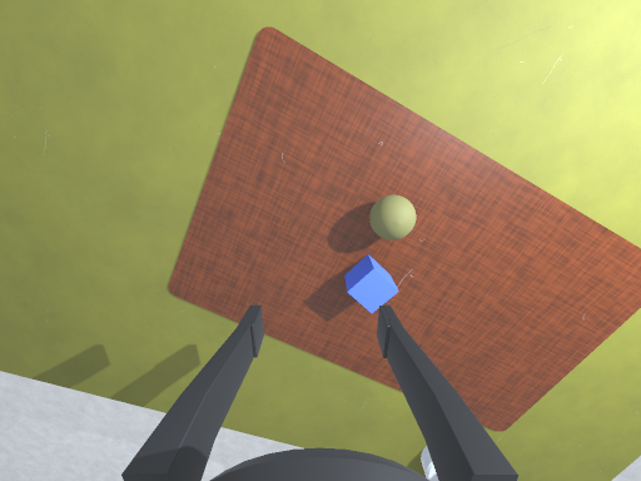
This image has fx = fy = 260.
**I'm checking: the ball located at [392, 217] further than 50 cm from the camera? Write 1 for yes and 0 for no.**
0

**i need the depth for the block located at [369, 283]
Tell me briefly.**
Around 23.5 cm.

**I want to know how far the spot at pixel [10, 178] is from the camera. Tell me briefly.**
Somewhere near 24.4 cm.

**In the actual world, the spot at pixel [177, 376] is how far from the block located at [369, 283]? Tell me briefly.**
Estimated: 27.6 cm.

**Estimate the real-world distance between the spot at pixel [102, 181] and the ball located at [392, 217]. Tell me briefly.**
The distance is about 27.2 cm.

